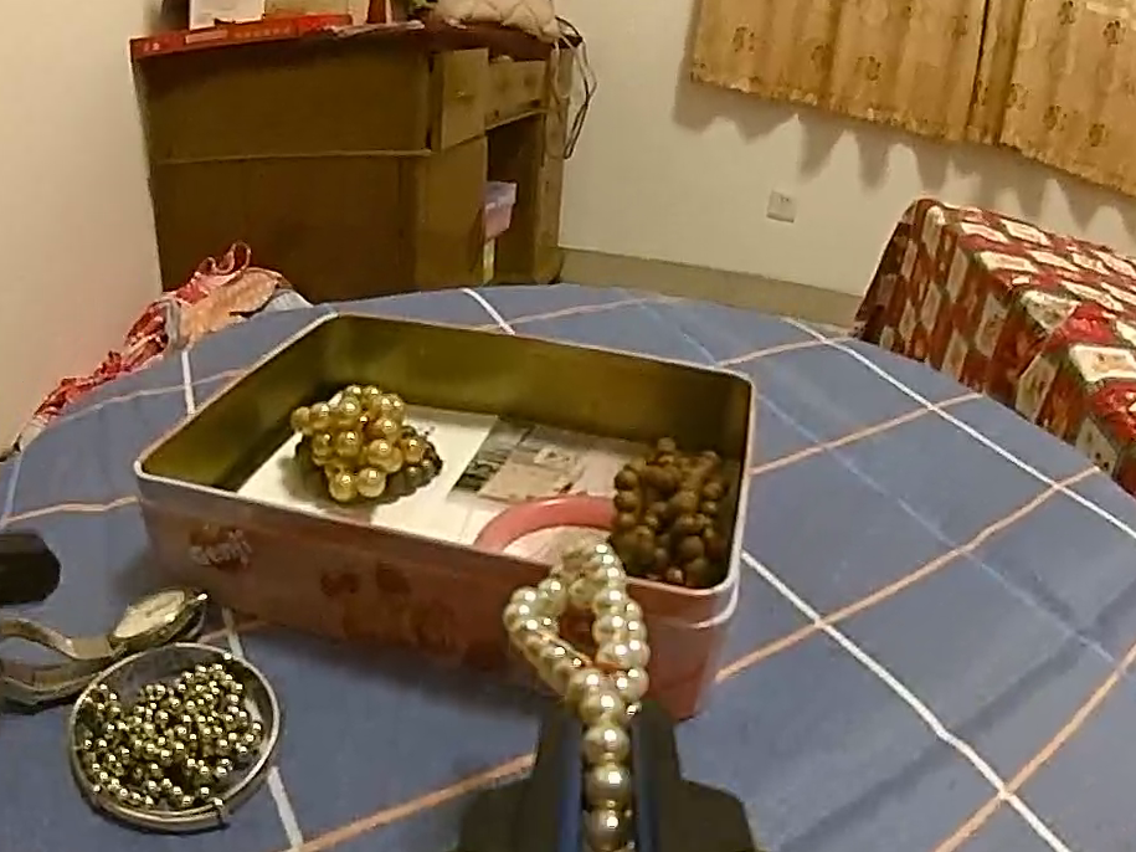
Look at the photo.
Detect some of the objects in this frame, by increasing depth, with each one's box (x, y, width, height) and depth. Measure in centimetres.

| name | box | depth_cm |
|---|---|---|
| round bowl of beads | [70, 643, 209, 189] | 18.0 |
| round bowl of beads | [291, 384, 151, 121] | 28.0 |
| pink ring | [473, 494, 142, 59] | 28.2 |
| brown wooden desk | [137, 26, 437, 276] | 110.8 |

